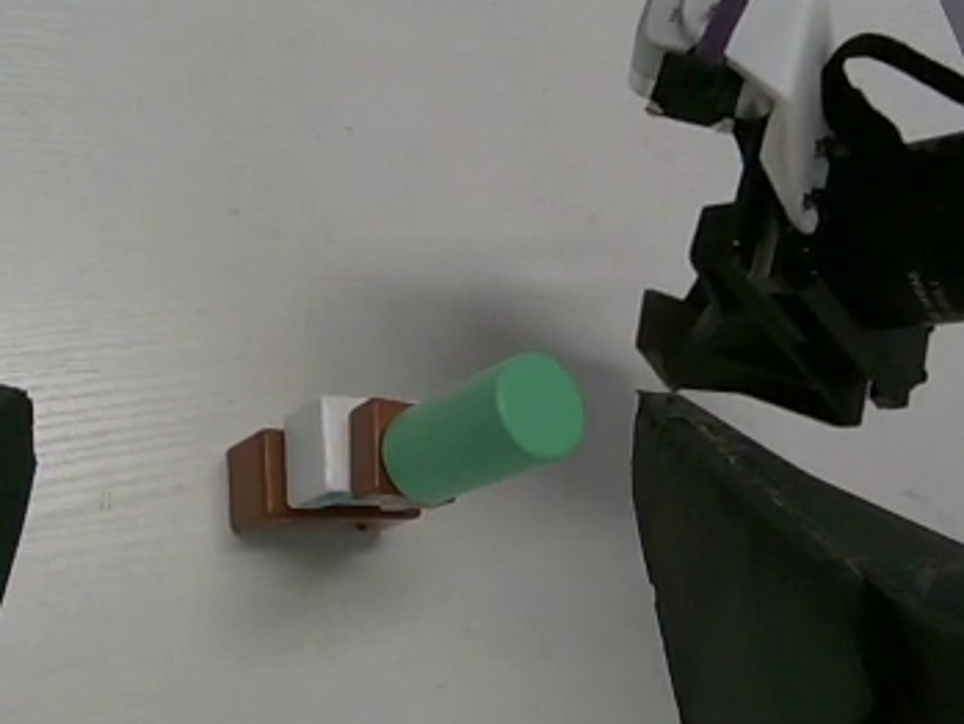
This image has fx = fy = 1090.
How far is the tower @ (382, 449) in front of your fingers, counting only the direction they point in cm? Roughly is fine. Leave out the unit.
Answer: 9
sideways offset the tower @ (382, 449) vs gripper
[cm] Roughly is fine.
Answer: 1 to the right
